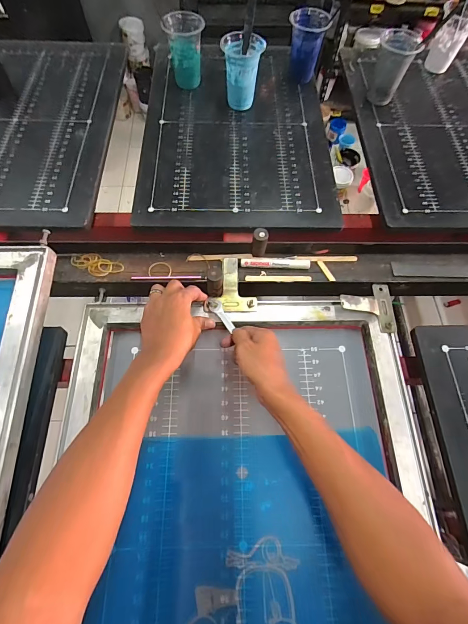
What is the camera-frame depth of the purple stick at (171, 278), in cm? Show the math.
Edges: (130, 277), (202, 278)
True size parallel to the image plane ~ 12.0 cm
Size in the image = sqrt((202 - 130)**2 + (278 - 277)**2) = 72 px
Focal length ~ 320 px
Distance = focal length * true size / size in the image = 320 * 12.0 / 72 = 53.3 cm
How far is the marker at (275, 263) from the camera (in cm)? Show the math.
Edges: (240, 262), (310, 264)
True size parallel to the image plane ~ 12.0 cm
Size in the image = sqrt((310 - 240)**2 + (264 - 262)**2) = 70 px
Distance = focal length * true size / size in the image = 320 * 12.0 / 70 = 54.9 cm
